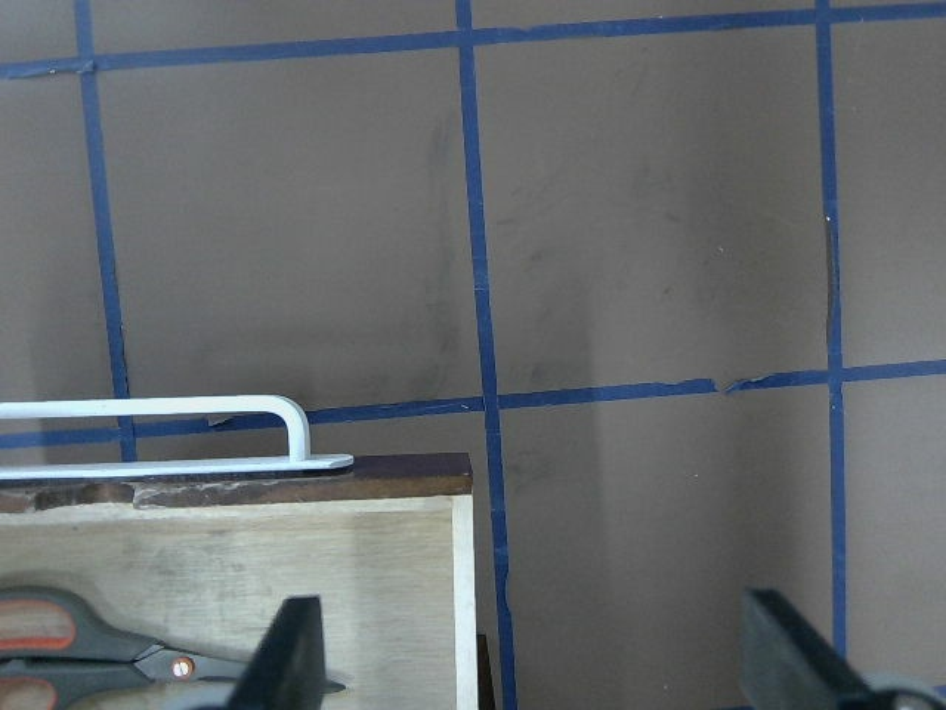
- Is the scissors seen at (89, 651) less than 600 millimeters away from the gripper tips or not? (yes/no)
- Yes
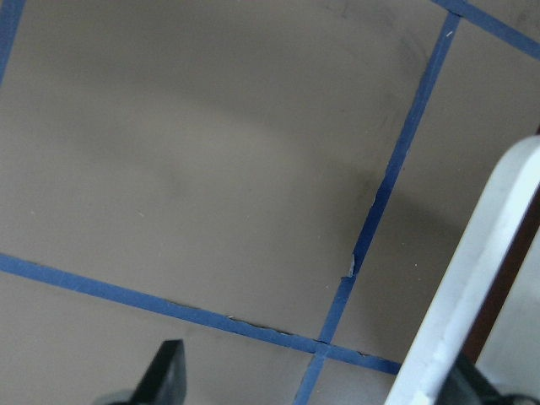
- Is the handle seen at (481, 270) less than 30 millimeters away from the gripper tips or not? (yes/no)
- No
